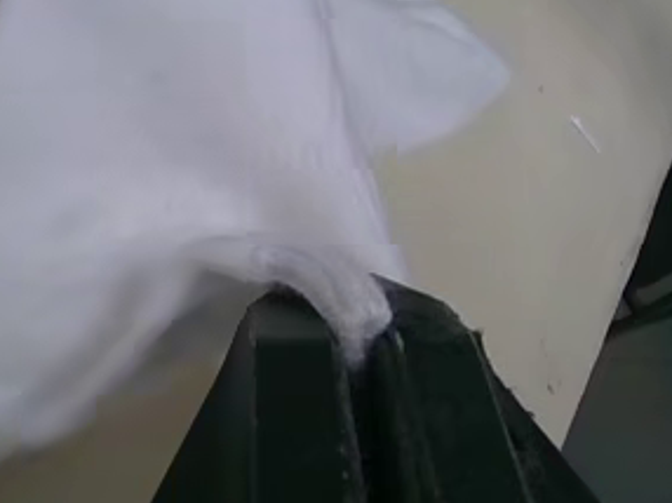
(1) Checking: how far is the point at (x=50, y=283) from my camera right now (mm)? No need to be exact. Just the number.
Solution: 106
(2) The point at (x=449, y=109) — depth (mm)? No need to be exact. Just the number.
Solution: 221
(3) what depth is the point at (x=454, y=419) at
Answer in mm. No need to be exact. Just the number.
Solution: 71
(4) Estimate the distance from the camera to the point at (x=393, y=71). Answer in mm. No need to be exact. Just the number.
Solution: 210
